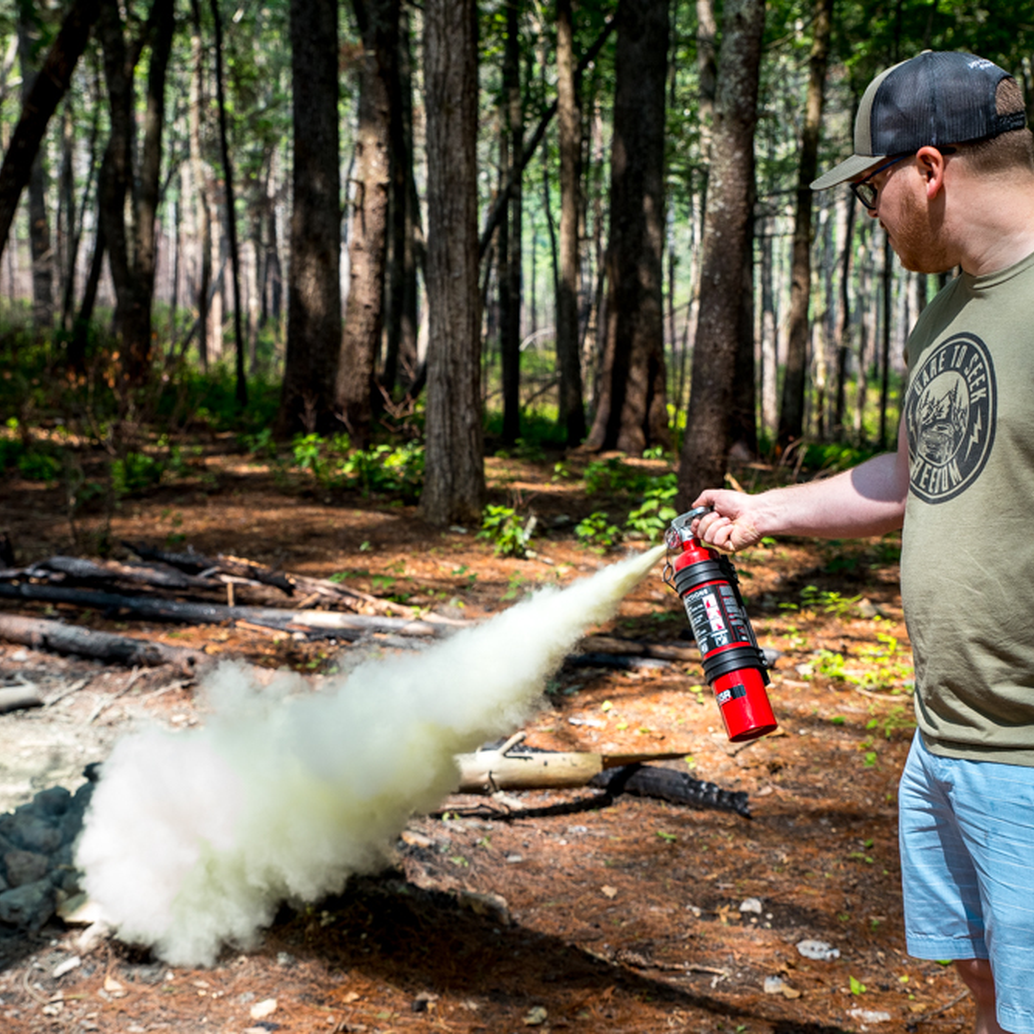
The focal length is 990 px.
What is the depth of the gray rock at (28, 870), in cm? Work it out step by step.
Edge pixels: (4, 862), (48, 862)
Actual span ≈ 17.2 cm
Span in pixels = 48 − 4 = 44 px
Depth = focal length × actual span / span in pixels = 990 × 17.2 / 44 = 387.0 cm
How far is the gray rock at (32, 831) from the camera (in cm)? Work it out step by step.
Edge pixels: (11, 821), (60, 843)
Actual span ≈ 21.3 cm
Span in pixels = √((60 − 11)² + (843 − 821)²) = 54 px
Depth = focal length × actual span / span in pixels = 990 × 21.3 / 54 = 390.5 cm
